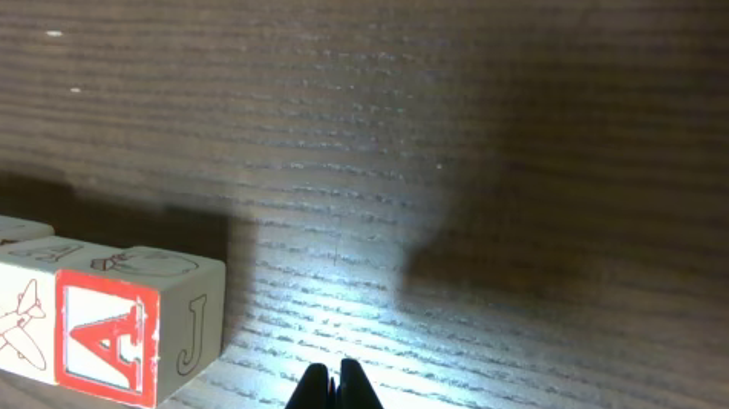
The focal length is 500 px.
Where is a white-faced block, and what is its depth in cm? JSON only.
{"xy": [11, 270], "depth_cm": 12.0}
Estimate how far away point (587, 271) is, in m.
0.11
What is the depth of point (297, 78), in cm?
12.3
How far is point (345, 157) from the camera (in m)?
0.12
